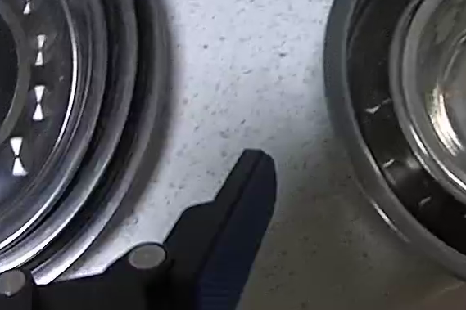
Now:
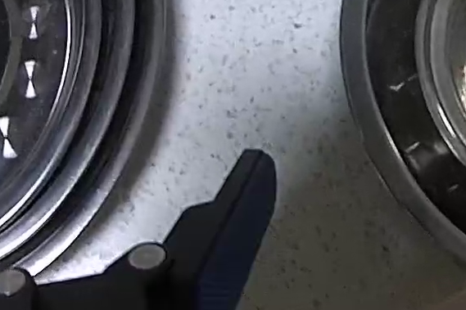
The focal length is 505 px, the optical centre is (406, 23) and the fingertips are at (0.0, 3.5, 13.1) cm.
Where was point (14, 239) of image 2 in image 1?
[26, 251]
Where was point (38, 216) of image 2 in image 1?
[50, 230]
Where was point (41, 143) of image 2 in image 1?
[51, 163]
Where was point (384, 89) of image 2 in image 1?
[362, 111]
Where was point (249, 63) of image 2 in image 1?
[239, 88]
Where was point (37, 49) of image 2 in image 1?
[44, 75]
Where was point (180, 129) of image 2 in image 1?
[179, 149]
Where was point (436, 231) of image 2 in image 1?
[415, 239]
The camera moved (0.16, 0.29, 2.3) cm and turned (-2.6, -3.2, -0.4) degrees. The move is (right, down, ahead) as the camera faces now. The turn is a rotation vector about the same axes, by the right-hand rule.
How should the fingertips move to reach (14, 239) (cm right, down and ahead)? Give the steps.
In image 1: (26, 251)
Lens distortion: too large to triangulate
Depth ≈ 12.0 cm
Right of the camera ≈ -13.3 cm
Down from the camera ≈ 7.3 cm
Offset = (right, down, depth) - fingertips = (-13.3, 7.3, 12.0) - (0.0, 3.5, 13.1) = (-13.3, 3.8, -1.1) cm
Would the fingertips close on that exact spot? no
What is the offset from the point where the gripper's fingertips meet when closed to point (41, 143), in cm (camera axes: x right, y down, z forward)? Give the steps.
In image 1: (51, 163)
Lens distortion: noticeable, but triangulation still works here
Without the rotation = (51, 163) rotated by (2.6, 3.2, 0.4) degrees = (94, 132)
Shift in x = 94 - 41 = 53 px
Pixels from centre = 94 - 406 = -312 px
Depth = (focal length × move right - pixels from centre × move ahead) / shift = (505 × 0.16 - (-312) × 2.3) / 53 = (80.8 - (-717.6)) / 53 = 798.4 / 53 = 15.1 cm
Right of the camera ≈ -13.9 cm
Down from the camera ≈ 4.6 cm
Offset = (right, down, depth) - fingertips = (-13.9, 4.6, 15.1) - (0.0, 3.5, 13.1) = (-13.9, 1.1, 2.0) cm
Would the fingertips close on that exact spot? no
